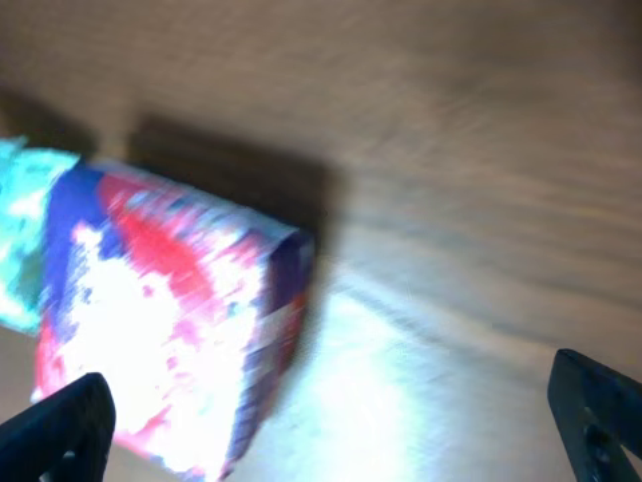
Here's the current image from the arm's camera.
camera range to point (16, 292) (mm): 252
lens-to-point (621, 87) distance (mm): 160
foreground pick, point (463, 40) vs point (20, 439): point (20, 439)
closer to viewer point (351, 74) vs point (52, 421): point (52, 421)
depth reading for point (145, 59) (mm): 224
